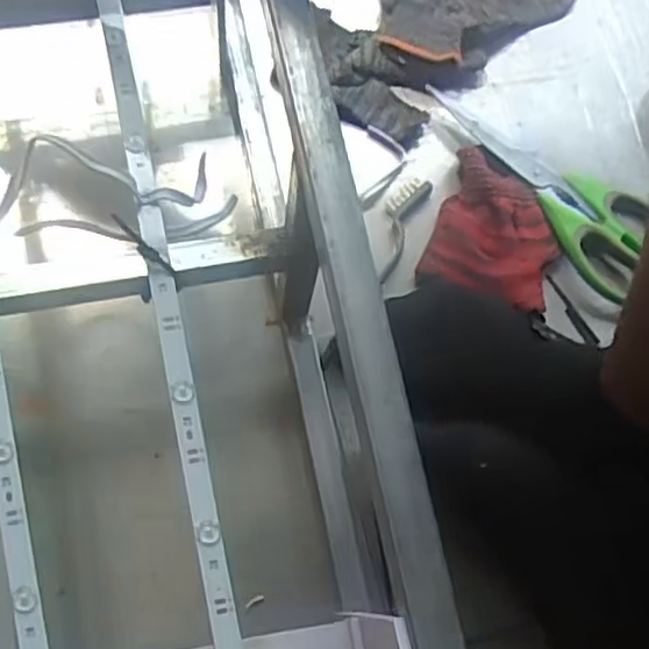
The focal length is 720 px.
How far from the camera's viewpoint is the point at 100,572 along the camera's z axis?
44.6cm

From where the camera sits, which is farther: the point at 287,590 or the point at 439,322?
the point at 439,322

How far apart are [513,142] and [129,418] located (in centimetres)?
35.8

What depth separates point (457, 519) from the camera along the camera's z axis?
18.75 inches

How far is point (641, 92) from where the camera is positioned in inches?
25.71

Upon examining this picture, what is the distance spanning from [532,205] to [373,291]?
29.1 centimetres

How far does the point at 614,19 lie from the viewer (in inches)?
26.29

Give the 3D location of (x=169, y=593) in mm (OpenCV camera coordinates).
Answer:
(-102, 178, 451)

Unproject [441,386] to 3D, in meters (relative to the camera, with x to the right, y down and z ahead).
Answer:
(0.078, 0.044, 0.494)

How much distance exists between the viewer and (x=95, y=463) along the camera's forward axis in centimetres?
46.9

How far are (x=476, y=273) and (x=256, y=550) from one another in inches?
9.94

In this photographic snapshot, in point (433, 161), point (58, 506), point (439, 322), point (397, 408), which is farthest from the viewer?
point (433, 161)

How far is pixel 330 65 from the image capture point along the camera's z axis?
1.920 feet

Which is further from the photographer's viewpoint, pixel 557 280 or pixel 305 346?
pixel 557 280

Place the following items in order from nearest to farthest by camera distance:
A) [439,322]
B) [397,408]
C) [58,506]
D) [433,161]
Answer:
[397,408], [58,506], [439,322], [433,161]

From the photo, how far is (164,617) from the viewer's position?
0.443m

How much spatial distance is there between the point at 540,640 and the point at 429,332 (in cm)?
21.7

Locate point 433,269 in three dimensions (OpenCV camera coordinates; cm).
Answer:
(7.7, -3.7, 54.1)

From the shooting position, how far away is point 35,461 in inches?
18.17

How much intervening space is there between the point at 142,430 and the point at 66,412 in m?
0.054

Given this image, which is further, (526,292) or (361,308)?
(526,292)

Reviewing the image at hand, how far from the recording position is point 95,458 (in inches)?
18.54

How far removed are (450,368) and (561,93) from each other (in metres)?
0.268
